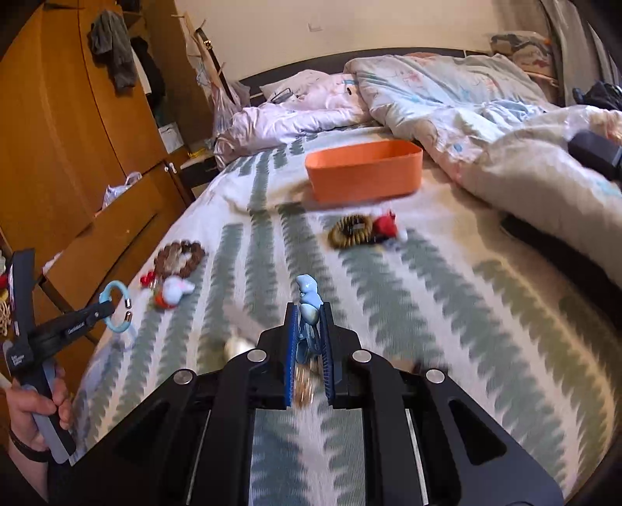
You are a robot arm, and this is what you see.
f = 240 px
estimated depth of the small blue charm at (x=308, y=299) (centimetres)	12.3
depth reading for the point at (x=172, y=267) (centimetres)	36.0
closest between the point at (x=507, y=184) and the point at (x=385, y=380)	point at (x=385, y=380)
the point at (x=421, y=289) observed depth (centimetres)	20.9
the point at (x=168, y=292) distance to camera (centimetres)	29.5
